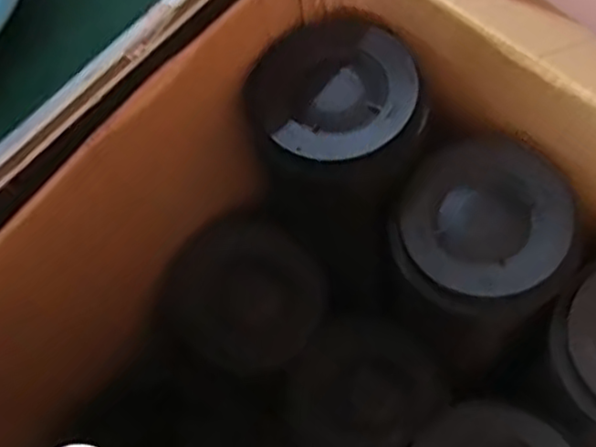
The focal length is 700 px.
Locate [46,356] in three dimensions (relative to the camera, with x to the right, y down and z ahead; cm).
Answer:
(-16.6, 8.8, 46.8)

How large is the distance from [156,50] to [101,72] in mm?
37

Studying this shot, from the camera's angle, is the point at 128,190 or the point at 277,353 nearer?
the point at 128,190

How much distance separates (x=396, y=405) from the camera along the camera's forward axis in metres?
0.506

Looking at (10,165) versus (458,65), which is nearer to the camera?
(10,165)

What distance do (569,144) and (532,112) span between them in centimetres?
3.0

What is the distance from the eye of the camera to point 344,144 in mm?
444

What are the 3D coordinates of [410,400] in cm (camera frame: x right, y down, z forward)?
(8.2, 13.0, 51.0)

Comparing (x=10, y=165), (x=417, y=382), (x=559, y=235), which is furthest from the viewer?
(x=417, y=382)

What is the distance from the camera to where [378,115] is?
450 millimetres

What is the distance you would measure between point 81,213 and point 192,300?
149 millimetres

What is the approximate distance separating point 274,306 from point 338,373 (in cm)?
7.9

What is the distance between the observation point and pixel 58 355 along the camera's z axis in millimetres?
475

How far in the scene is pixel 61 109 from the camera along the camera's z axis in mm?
391

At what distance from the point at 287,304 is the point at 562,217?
0.229 meters

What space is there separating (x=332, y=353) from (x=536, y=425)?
0.154 m

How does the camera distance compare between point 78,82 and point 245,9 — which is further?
point 245,9

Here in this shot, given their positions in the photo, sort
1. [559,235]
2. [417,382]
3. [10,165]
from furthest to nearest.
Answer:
[417,382] → [559,235] → [10,165]

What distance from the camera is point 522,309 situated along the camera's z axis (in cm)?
50.5

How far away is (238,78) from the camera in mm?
470

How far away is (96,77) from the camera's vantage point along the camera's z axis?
397 millimetres

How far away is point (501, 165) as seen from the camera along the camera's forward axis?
0.462m

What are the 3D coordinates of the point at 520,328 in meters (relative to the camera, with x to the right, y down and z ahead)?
(0.163, 0.077, 0.508)
